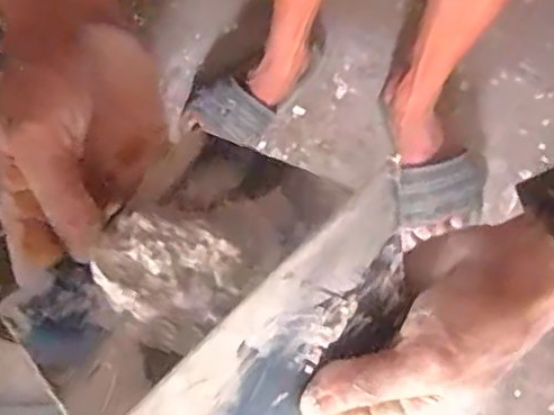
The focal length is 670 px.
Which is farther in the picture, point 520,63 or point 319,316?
point 520,63

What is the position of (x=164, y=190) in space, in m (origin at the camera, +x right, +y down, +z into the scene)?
(-0.052, -0.008, 0.310)

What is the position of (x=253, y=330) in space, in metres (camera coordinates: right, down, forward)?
(-0.009, 0.047, 0.255)

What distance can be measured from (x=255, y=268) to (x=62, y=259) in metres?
0.089

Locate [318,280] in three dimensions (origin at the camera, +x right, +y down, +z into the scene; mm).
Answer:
(16, 30, 271)

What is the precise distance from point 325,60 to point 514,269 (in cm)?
84.1

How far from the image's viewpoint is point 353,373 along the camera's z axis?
296 millimetres

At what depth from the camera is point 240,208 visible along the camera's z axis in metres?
0.292

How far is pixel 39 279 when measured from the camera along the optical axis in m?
0.291

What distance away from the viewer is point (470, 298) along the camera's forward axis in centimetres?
29.8

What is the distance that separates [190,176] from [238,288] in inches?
2.61

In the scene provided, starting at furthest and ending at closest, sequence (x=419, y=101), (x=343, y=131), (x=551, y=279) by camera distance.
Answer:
(x=343, y=131)
(x=419, y=101)
(x=551, y=279)

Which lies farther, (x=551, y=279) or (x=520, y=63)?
(x=520, y=63)

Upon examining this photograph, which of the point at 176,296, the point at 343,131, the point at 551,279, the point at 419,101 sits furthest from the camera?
the point at 343,131

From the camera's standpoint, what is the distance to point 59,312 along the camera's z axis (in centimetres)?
28.1

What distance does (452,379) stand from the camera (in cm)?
28.5

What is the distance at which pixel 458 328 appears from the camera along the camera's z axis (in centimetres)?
28.7

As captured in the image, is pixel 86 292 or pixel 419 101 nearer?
pixel 86 292

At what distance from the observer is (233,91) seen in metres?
1.009

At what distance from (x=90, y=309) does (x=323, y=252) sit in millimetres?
101

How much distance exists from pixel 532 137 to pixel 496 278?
86.7 cm

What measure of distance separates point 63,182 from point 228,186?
7.1cm

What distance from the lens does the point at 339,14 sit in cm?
112.7
